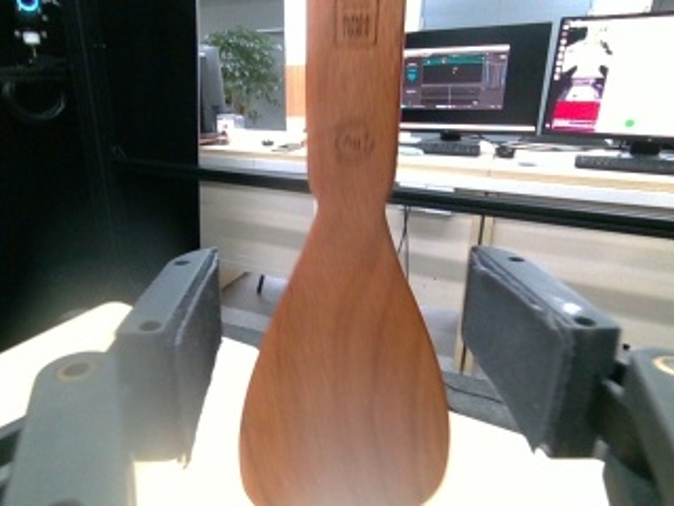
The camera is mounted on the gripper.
Estimate how far from the lens the spot at <641, 64> is. Measure in feet.

Estimated at 4.8 ft.

Are the camera and the spot at <464, 224> separated by more than 3 ft? Write 1 for yes and 0 for no.

1

Could you estimate how far the spot at <639, 241> is from the camera in feet?

4.5 ft from the camera.

Give me the range from the camera to the spot at <618, 123>. Measure in feet.

5.1 ft.

